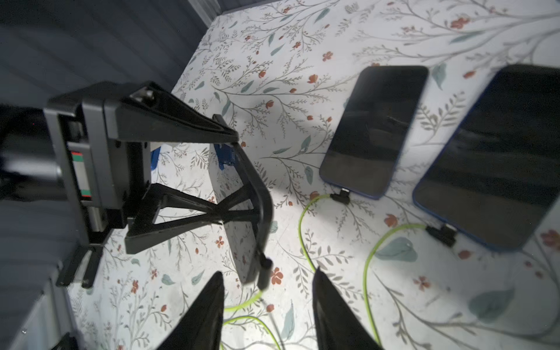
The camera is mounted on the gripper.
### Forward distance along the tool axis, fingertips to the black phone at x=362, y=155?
Approx. 13.8 cm.

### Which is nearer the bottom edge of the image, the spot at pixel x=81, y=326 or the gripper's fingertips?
The spot at pixel x=81, y=326.

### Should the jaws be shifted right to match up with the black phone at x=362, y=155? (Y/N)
Y.

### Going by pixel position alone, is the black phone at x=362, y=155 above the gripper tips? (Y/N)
Y.

